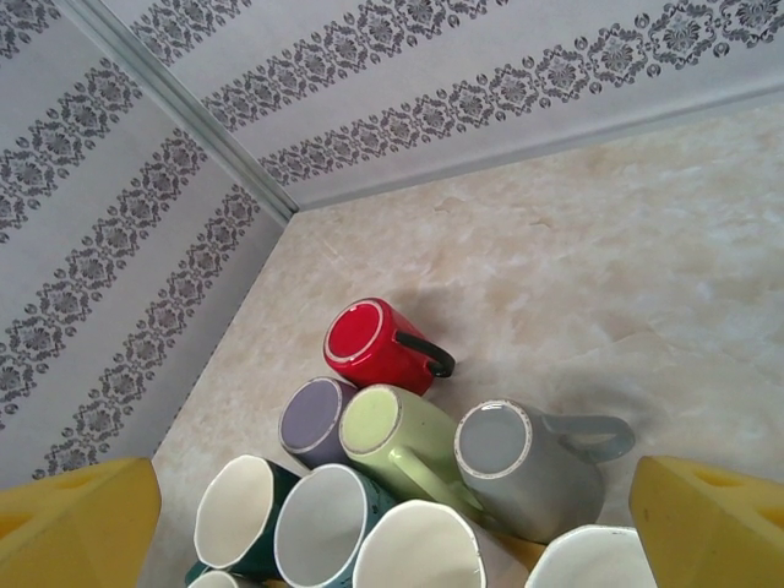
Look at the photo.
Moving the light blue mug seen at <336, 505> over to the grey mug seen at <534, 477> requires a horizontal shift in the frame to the right.
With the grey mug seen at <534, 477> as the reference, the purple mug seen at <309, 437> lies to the left in the picture.
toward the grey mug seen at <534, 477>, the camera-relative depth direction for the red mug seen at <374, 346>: closer
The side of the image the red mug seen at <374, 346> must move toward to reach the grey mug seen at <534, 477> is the right.
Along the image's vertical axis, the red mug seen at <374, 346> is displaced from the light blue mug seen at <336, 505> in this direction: up.
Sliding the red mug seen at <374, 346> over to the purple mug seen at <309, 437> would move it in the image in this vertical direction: down.
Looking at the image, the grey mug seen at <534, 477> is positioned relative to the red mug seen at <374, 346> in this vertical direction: down.
